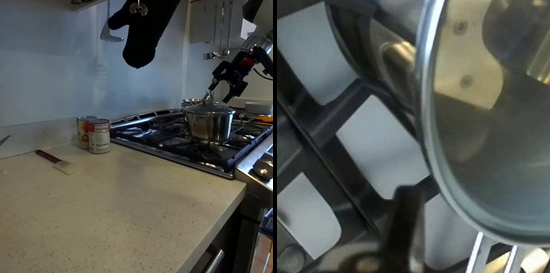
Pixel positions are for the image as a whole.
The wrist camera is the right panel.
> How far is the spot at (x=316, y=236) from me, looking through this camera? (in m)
about 0.411 meters
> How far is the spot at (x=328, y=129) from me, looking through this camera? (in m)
about 0.289 meters
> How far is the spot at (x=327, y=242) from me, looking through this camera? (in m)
about 0.417 meters
